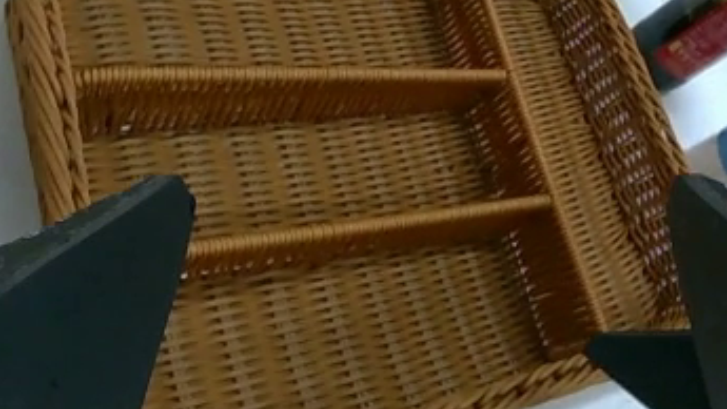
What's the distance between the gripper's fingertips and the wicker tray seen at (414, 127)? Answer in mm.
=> 369
